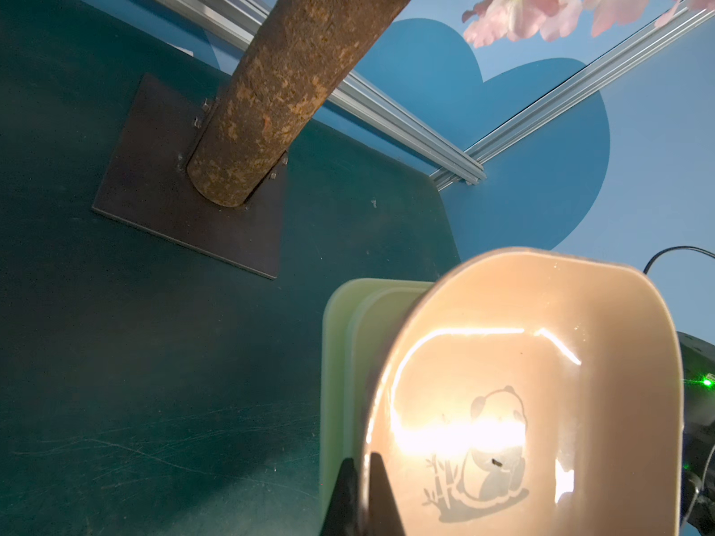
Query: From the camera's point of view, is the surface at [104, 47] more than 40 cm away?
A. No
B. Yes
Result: A
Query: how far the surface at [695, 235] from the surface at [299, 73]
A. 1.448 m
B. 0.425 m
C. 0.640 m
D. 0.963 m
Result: C
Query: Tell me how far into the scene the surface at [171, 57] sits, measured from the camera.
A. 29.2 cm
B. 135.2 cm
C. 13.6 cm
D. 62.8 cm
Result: A
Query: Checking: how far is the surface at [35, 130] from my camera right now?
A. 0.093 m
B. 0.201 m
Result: B
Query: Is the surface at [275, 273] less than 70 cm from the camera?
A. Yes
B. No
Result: A
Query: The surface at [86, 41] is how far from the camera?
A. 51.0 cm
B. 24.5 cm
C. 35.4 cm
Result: B
